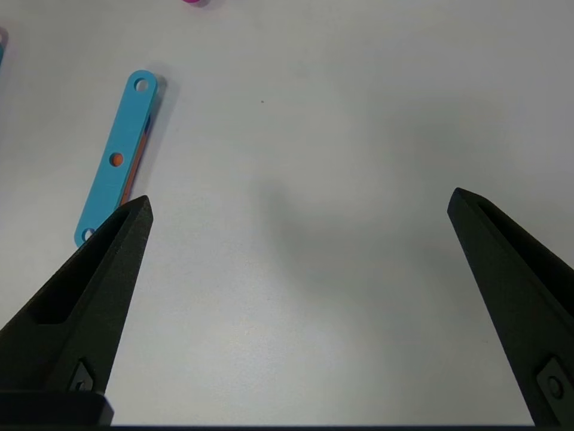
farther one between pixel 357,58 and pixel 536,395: pixel 357,58
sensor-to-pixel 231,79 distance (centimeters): 25.0
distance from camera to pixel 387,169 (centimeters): 23.4
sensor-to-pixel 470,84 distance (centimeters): 23.6
